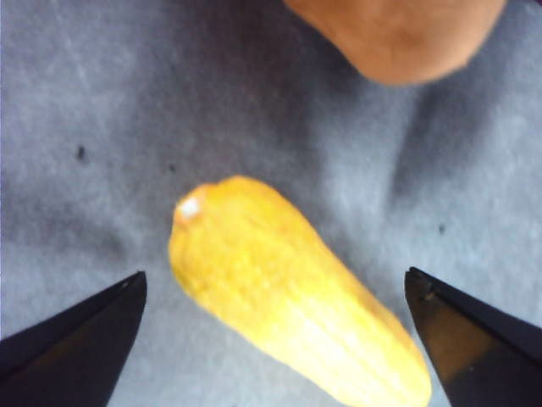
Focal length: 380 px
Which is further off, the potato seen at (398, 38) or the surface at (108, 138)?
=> the surface at (108, 138)
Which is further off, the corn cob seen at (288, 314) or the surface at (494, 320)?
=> the corn cob seen at (288, 314)
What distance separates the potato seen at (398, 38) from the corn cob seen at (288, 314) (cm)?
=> approx. 8.1 centimetres
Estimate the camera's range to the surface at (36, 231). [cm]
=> approx. 13.2 centimetres
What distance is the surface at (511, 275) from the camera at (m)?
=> approx. 0.191 metres
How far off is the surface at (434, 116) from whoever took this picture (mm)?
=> approx. 157 millimetres
